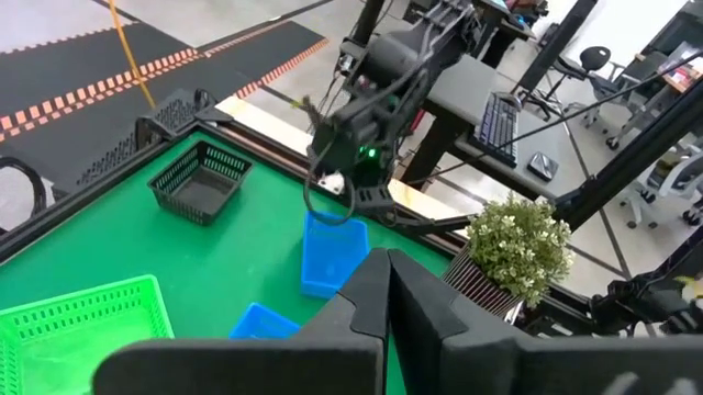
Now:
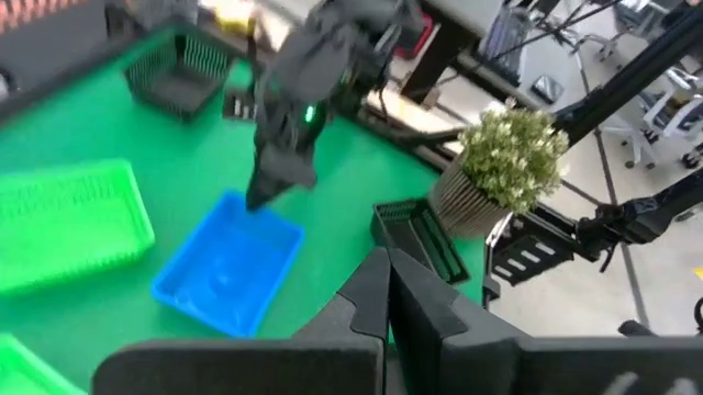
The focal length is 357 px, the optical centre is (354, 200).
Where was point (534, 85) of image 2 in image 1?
[529, 163]
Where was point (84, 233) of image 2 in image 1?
[108, 347]
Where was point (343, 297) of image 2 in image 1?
on the gripper
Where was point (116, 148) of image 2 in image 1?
[141, 255]
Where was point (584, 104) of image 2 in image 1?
[581, 193]
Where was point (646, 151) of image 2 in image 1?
[646, 211]
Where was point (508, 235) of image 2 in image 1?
[522, 316]
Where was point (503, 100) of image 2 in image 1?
[502, 180]
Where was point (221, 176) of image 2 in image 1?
[239, 276]
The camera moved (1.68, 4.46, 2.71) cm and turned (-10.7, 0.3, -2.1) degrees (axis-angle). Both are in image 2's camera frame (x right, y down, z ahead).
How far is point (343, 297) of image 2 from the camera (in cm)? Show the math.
Match in image 1: it moves with the camera, so can't triangulate
Depth by eye ≈ 7.0 cm
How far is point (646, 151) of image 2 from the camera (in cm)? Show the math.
Match in image 1: (646, 211)
Lens distortion: small
With the camera's turn undone = (646, 211) rotated by (10.7, -0.3, 2.1) degrees = (646, 155)
Disparity in y = 155 - 151 = 4 px, too small to triangulate
Depth by eye ≈ 365.5 cm
